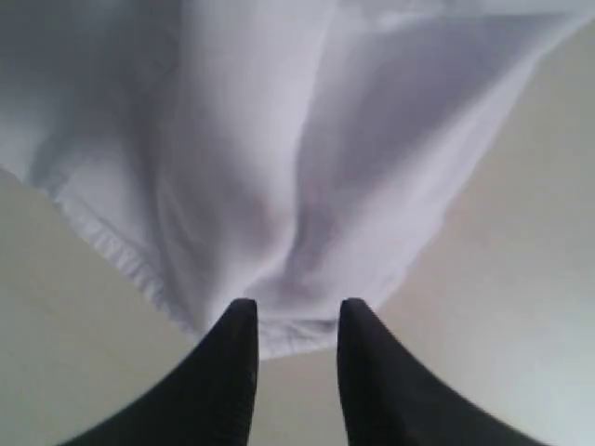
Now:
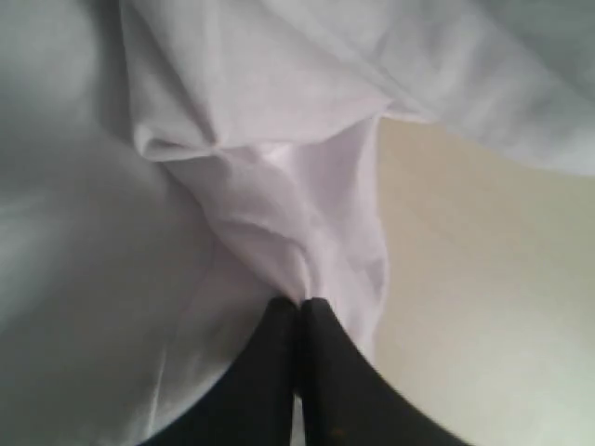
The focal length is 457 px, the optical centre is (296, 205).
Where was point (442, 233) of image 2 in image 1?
out of view
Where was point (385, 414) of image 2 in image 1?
on the gripper
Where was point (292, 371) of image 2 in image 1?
on the gripper
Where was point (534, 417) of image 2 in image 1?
out of view
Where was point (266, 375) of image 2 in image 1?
on the gripper
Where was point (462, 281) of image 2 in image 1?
out of view
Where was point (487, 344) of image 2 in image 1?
out of view
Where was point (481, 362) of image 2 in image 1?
out of view
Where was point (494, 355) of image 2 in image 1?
out of view
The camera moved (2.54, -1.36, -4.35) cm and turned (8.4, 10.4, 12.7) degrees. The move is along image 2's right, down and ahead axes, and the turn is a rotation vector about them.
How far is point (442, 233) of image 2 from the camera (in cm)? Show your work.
Same point in image 1: out of view, so can't triangulate
Estimated depth ~ 22.3 cm
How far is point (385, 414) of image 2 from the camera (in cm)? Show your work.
Same point in image 1: it moves with the camera, so can't triangulate
Estimated depth ~ 6.8 cm
